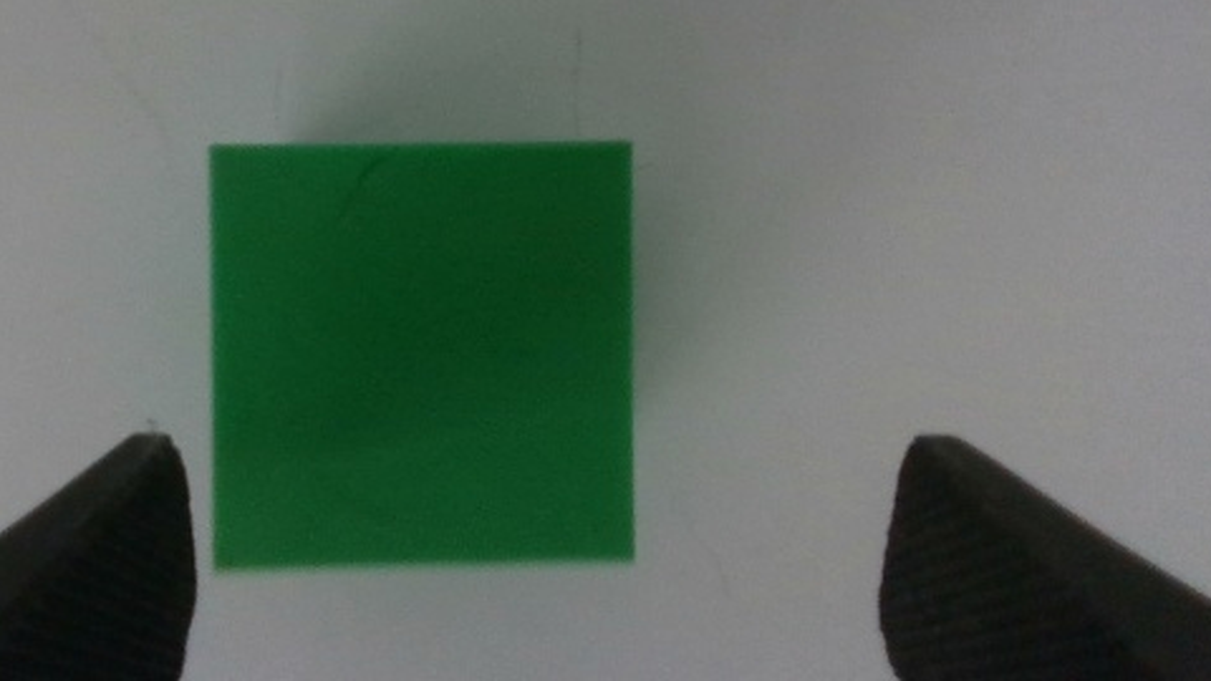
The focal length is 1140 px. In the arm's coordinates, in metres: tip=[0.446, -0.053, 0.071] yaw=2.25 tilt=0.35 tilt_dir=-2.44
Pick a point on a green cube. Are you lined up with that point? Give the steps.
Green cube: pixel (422, 314)
Going straight down, the gripper lands at: (533, 484)
Gap right in the image: about -0.014 m
Gap up in the image: about 0.021 m
Image right, in the arm's axes = (cos(yaw), sin(yaw)) = (cos(2.25), sin(2.25)) = (-0.628, 0.778)
Image up, in the arm's axes = (-sin(yaw), cos(yaw)) = (-0.778, -0.628)
Move = gap right * image right + gap up * image up = -0.014 * (-0.628, 0.778) + 0.021 * (-0.778, -0.628) = (-0.008, -0.024) m
Goal = tip + move = (0.446, -0.053) + (-0.008, -0.024) = (0.438, -0.077) m
Distance to move = sqrt((-0.008)^2 + (-0.024)^2) = 0.025 m
Lined up (within 0.02 m)? 0.025 >= 0.02, so no
